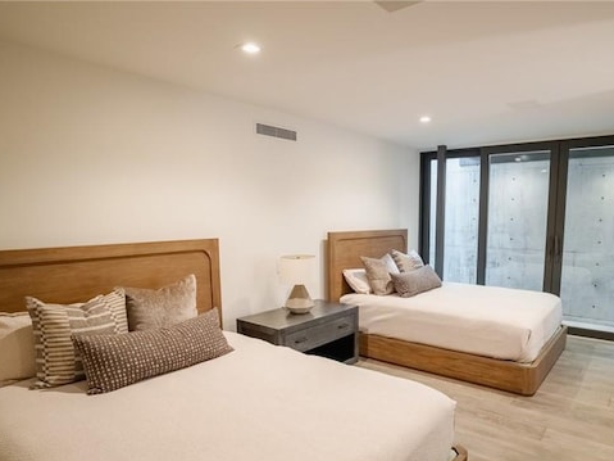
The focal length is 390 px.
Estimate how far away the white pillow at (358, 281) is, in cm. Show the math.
Edge pixels: (343, 270), (370, 293)
Real size ≈ 39.4 cm
Size in the image = √((370 - 343)² + (293 - 270)²) = 35 px
Distance from the camera = focal length · real size / size in the image = 390 · 39.4 / 35 = 439.0 cm
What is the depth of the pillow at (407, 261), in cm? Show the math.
Edge pixels: (394, 261), (422, 261)
Real size ≈ 33.7 cm
Size in the image = 422 - 394 = 28 px
Distance from the camera = focal length · real size / size in the image = 390 · 33.7 / 28 = 469.4 cm
